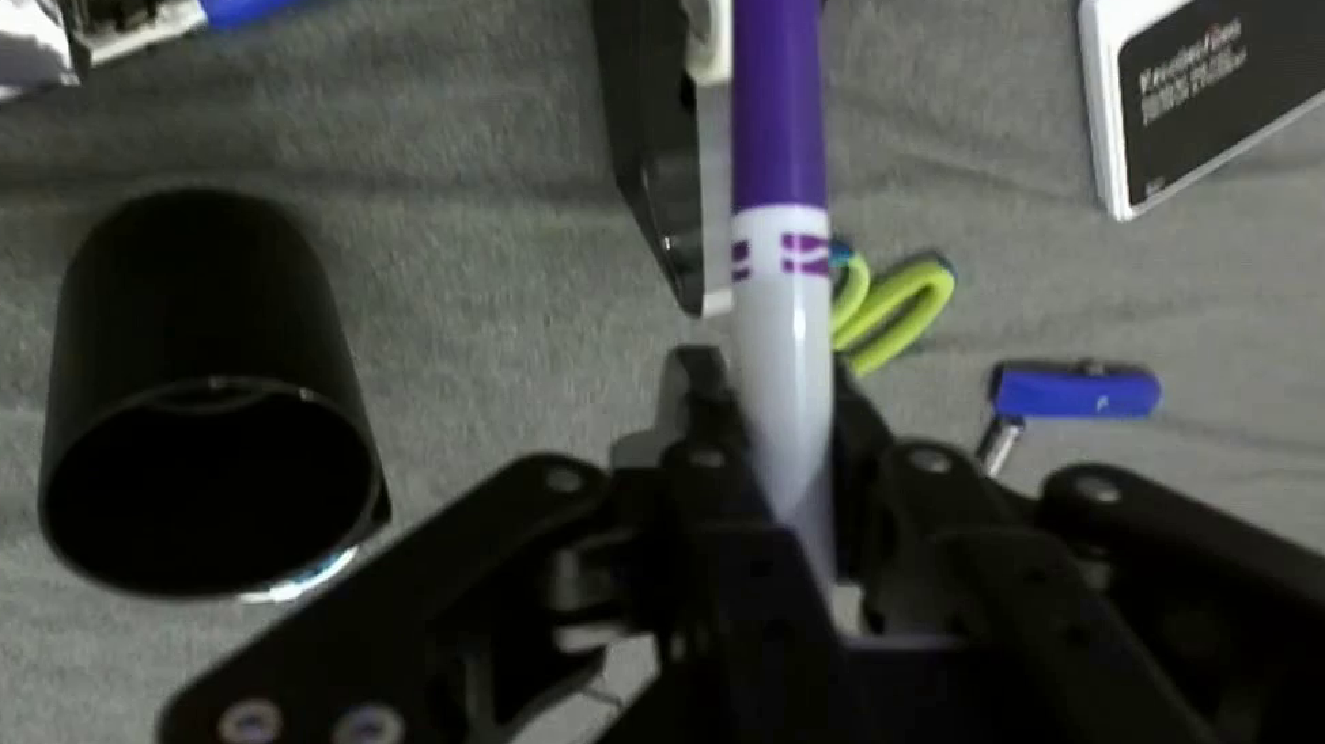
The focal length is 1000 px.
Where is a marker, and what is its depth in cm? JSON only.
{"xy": [784, 375], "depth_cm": 14.3}
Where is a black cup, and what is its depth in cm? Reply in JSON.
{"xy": [211, 484], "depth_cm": 29.6}
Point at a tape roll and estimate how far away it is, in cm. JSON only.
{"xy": [705, 35], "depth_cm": 27.7}
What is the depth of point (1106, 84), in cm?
40.2
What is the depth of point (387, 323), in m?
0.366
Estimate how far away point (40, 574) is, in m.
0.385
